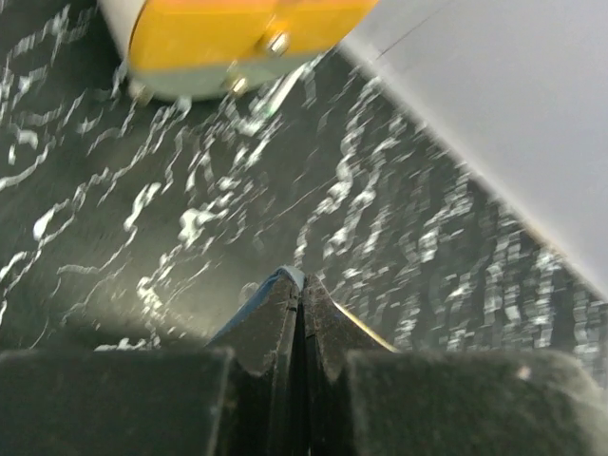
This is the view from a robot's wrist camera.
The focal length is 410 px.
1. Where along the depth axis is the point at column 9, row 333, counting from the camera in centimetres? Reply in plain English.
The depth of the point at column 9, row 333 is 32.1 cm.
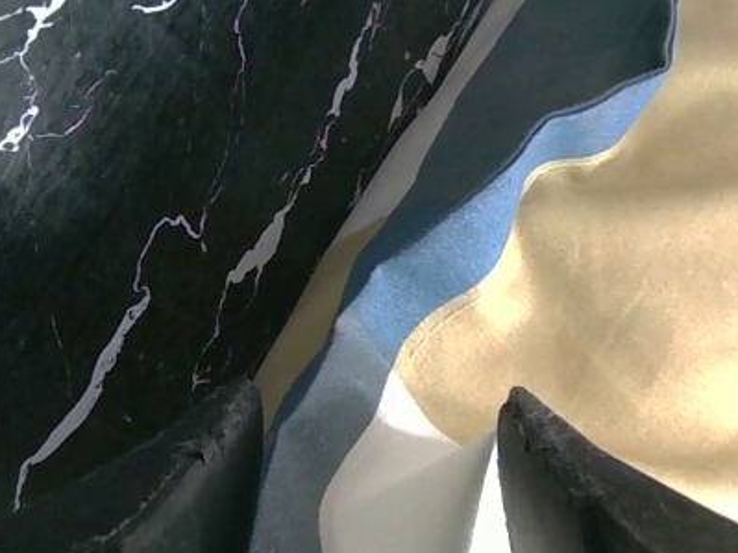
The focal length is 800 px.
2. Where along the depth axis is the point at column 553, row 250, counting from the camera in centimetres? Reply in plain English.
The depth of the point at column 553, row 250 is 18.3 cm.
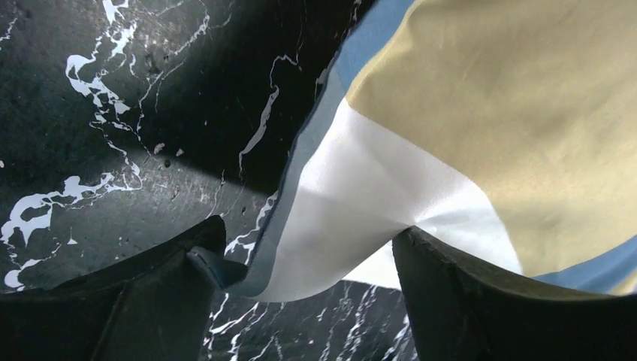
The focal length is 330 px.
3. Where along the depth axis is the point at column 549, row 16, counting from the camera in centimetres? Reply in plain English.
The depth of the point at column 549, row 16 is 16.5 cm.
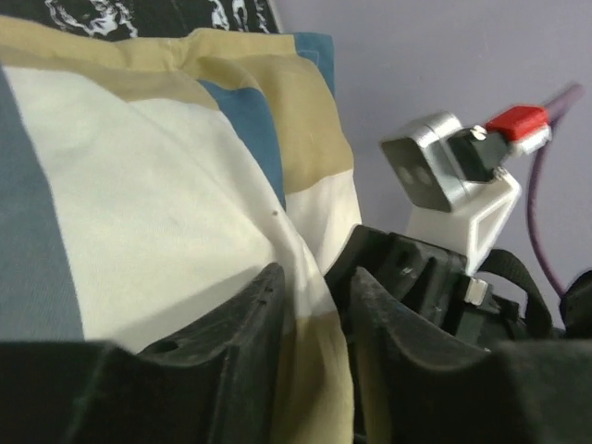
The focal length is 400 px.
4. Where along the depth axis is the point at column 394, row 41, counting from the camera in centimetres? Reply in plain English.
The depth of the point at column 394, row 41 is 49.5 cm.
